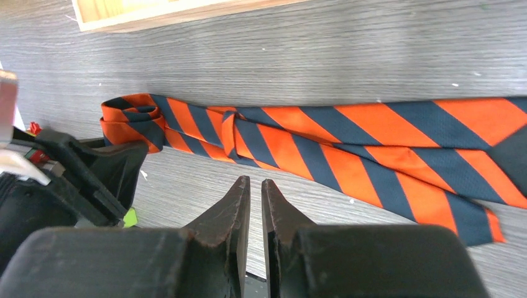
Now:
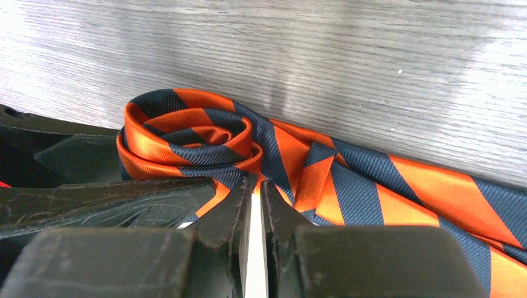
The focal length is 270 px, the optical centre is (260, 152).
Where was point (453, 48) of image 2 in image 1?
[279, 32]
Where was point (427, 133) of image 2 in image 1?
[285, 79]
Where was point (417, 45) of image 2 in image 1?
[266, 34]
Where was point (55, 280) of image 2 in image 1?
on the gripper
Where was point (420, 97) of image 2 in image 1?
[275, 59]
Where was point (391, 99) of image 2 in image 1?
[264, 64]
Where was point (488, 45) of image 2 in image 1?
[291, 28]
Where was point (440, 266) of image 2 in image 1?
on the gripper
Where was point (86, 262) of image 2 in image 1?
on the gripper
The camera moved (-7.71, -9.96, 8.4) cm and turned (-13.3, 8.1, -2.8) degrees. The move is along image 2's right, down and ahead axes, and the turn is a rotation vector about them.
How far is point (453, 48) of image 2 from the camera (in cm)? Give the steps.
Same point in image 1: (279, 32)
Lens distortion: small
Without the rotation = (279, 32) rotated by (13.3, -8.1, 2.8) degrees = (249, -53)
Disparity in x = 249 − 453 = -204 px
Pixels from centre = 249 − 260 = -11 px
Depth = (focal length × move right − pixels from centre × move ahead) / disparity = (270 × (-7.71) − (-11) × 8.4) / (-204) = (-2081.7 − (-92.4)) / (-204) = -1989.3 / (-204) = 9.8 cm
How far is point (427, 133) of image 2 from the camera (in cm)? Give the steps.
Same point in image 1: (285, 79)
Lens distortion: small
Without the rotation = (285, 79) rotated by (13.3, -8.1, 2.8) degrees = (253, 7)
Disparity in x = 253 − 427 = -174 px
Pixels from centre = 253 − 260 = -7 px
Depth = (focal length × move right − pixels from centre × move ahead) / disparity = (270 × (-7.71) − (-7) × 8.4) / (-174) = (-2081.7 − (-58.8)) / (-174) = -2022.9 / (-174) = 11.6 cm
